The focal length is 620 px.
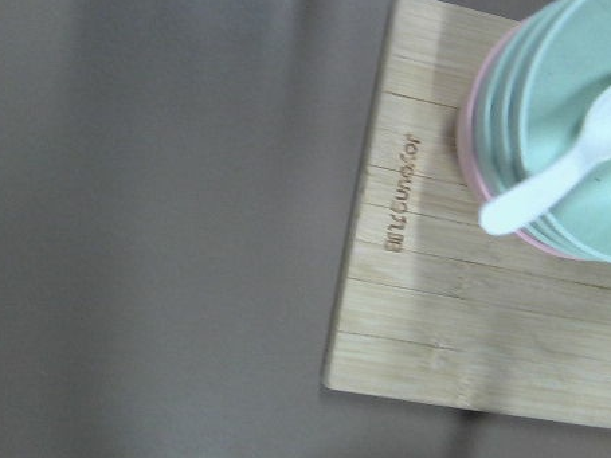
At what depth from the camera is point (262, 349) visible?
0.360 metres

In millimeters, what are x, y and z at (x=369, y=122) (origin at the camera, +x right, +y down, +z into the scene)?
(39, -64, 370)

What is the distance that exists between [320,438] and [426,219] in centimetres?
14.3

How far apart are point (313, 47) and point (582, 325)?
23.9 cm

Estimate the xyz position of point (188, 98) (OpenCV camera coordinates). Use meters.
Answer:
(-0.067, -0.075, 0.354)

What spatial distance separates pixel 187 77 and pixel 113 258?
11.1 centimetres

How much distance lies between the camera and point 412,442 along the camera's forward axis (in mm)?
375

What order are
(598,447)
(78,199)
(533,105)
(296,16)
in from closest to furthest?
(533,105), (78,199), (296,16), (598,447)

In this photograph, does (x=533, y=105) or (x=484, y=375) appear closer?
(x=533, y=105)

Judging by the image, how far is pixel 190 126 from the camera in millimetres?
354

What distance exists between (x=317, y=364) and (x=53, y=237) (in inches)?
6.50

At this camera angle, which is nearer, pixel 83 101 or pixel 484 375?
pixel 83 101

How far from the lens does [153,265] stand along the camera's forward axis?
1.148 ft

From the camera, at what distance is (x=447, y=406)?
37.9cm

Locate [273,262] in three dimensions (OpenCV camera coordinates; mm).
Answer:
(-19, 19, 361)

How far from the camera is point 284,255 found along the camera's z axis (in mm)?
362

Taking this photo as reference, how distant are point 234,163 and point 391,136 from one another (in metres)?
0.094

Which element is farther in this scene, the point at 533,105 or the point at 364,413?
the point at 364,413

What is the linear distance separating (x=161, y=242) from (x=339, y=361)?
0.401ft

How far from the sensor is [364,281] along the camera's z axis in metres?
0.363

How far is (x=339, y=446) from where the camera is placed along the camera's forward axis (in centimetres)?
36.7

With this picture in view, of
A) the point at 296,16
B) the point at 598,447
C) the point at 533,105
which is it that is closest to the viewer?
the point at 533,105

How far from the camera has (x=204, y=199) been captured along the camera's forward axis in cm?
35.5
